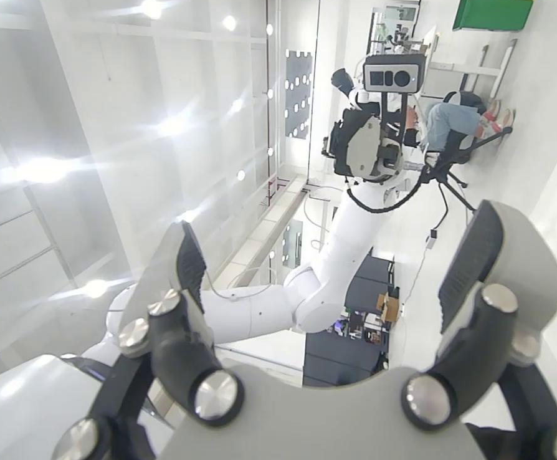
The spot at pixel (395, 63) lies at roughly twenty-six centimetres from the camera.
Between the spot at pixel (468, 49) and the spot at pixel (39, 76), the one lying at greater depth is the spot at pixel (39, 76).
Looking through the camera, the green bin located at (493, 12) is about one hundred sixty-two centimetres away.
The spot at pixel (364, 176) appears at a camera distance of twenty-five centimetres.
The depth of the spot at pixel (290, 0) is six hundred ninety-seven centimetres.
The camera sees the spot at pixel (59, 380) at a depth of thirty-six centimetres.
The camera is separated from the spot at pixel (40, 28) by four hundred eleven centimetres.
